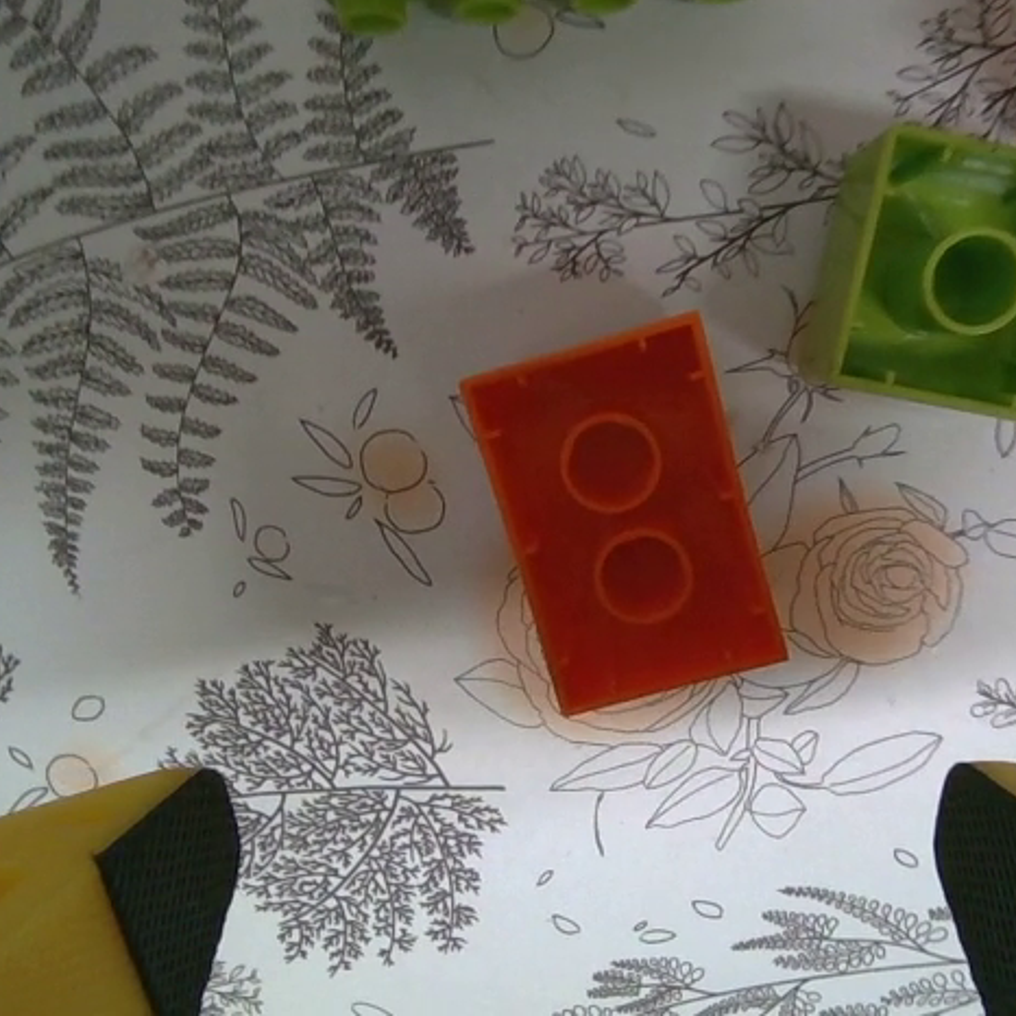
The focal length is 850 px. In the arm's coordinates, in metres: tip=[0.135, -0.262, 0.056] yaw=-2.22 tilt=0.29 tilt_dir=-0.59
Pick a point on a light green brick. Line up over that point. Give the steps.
Light green brick: at (975, 273)
Spot straight below the gripper: (585, 717)
Error right in the image ≈ 0.051 m
Error up in the image ≈ 0.059 m
Image right, in the arm's axes = (cos(yaw), sin(yaw)) = (cos(-2.22), sin(-2.22)) = (-0.605, -0.797)
Image up, in the arm's axes = (-sin(yaw), cos(yaw)) = (0.797, -0.605)
Move = error right × image right + error up × image up = 0.051 × (-0.605, -0.797) + 0.059 × (0.797, -0.605) = (0.016, -0.076) m
Goal = tip + move = (0.135, -0.262) + (0.016, -0.076) = (0.151, -0.338) m
Length of the move = √(0.016² + (-0.076)²) = 0.078 m
Lined up before moving (within 0.02 m)? 0.078 ≥ 0.02, so no
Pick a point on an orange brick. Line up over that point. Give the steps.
Orange brick: at (620, 515)
Spot straight below the gripper: (585, 717)
Error right in the image ≈ 0.004 m
Error up in the image ≈ 0.027 m
Image right, in the arm's axes = (cos(yaw), sin(yaw)) = (cos(-2.22), sin(-2.22)) = (-0.605, -0.797)
Image up, in the arm's axes = (-sin(yaw), cos(yaw)) = (0.797, -0.605)
Move = error right × image right + error up × image up = 0.004 × (-0.605, -0.797) + 0.027 × (0.797, -0.605) = (0.019, -0.020) m
Goal = tip + move = (0.135, -0.262) + (0.019, -0.020) = (0.154, -0.282) m
Length of the move = √(0.019² + (-0.020)²) = 0.028 m
Lined up before moving (within 0.02 m)? 0.028 ≥ 0.02, so no
